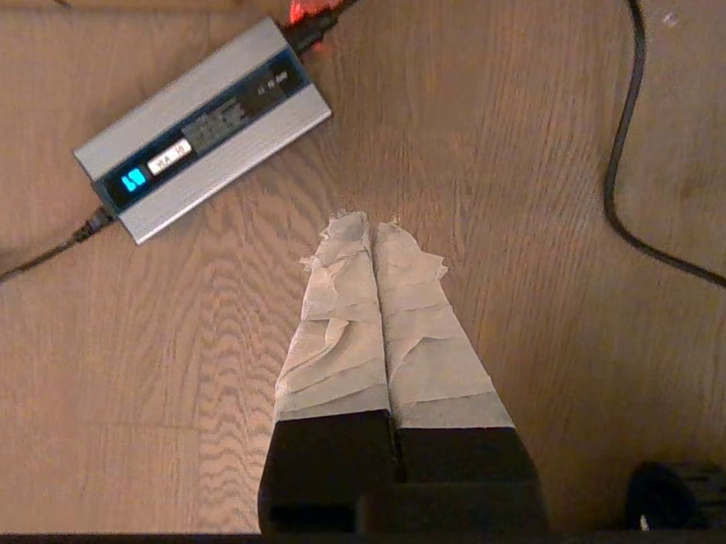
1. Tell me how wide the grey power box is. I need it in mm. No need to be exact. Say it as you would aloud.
One hundred two millimetres.
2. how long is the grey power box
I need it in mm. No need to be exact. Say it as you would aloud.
Two hundred twenty millimetres.
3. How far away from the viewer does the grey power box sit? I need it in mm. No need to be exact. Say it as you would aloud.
Four hundred eighty-one millimetres.
